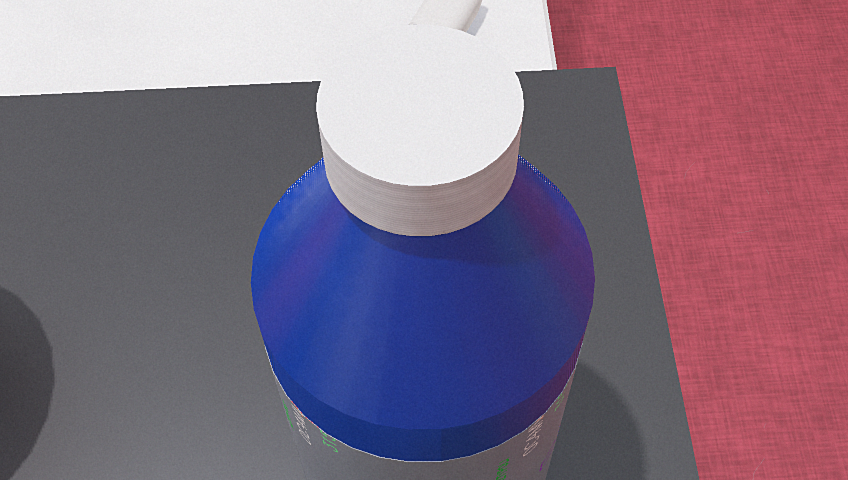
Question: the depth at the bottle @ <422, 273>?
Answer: about 16.1 cm

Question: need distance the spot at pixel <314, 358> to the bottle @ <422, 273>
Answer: about 2.7 cm

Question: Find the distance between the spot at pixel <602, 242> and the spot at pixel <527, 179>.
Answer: about 15.3 cm

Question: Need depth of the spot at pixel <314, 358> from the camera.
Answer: about 17.5 cm

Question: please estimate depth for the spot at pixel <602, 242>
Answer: about 32.2 cm

